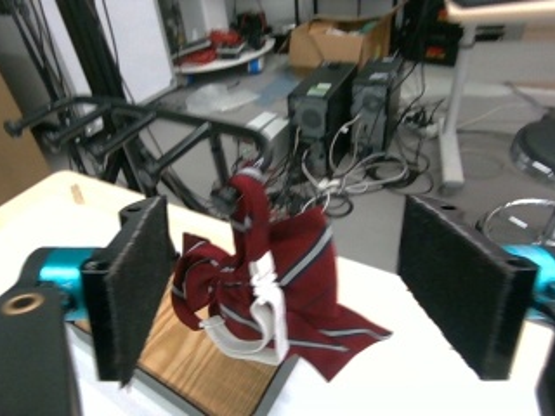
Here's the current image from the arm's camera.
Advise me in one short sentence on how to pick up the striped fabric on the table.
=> Pinch a raised fold of the fabric between the gripper pads and lift it slowly, so it doesn't snag on the rack prongs.
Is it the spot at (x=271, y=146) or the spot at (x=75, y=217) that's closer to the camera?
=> The spot at (x=271, y=146).
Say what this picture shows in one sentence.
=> The picture shows an open gripper facing a crumpled maroon striped cloth on a table, with a cluttered room full of cables and equipment behind it.
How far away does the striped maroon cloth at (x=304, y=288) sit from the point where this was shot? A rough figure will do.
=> 20 centimeters.
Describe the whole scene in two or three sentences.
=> A maroon cloth with grey stripes and a white strap sits bunched up on a light tabletop, partly over a wood-grain board, between two dark gripper pads. A black metal rack with prongs stands behind it. On the floor in the background are black computer-like boxes, a tangle of cables and an open cardboard box.
